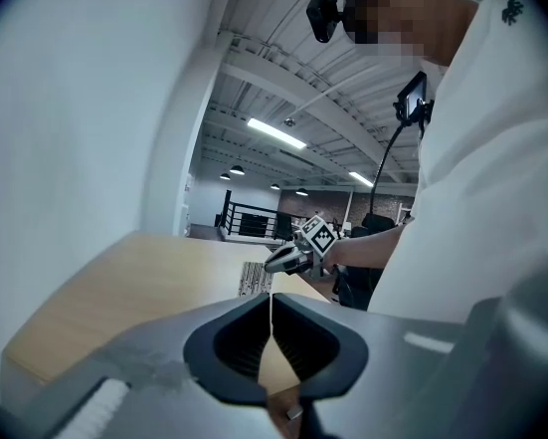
**Is it the spot at pixel (x=135, y=210) or the spot at pixel (x=371, y=261) that's farther from the camera? Answer in a sentence.**
Given the spot at pixel (x=135, y=210) and the spot at pixel (x=371, y=261), the farther one from the lens is the spot at pixel (x=135, y=210).

**What distance is the spot at pixel (x=224, y=129) from the camera at? A rough figure will do. Tell me briefly.**
The depth of the spot at pixel (x=224, y=129) is 13 ft.

**How long would a straight line from the spot at pixel (x=371, y=261) to the spot at pixel (x=327, y=199) be? A rough figure will do. Answer in a sentence.**
The distance separating the spot at pixel (x=371, y=261) and the spot at pixel (x=327, y=199) is roughly 15 ft.

**Tell me if the spot at pixel (x=222, y=164) is nearer to the camera than 8 ft.**
No.

**Checking: how far is the spot at pixel (x=222, y=164) from the spot at pixel (x=135, y=210)? A rough figure will do. Answer in a sentence.**
The distance of the spot at pixel (x=222, y=164) from the spot at pixel (x=135, y=210) is about 15 ft.

**Measure how far the spot at pixel (x=318, y=159) and the spot at pixel (x=224, y=129) are from each other. A rough figure will do. Answer in a sentence.**
A straight line from the spot at pixel (x=318, y=159) to the spot at pixel (x=224, y=129) would be 10 ft long.

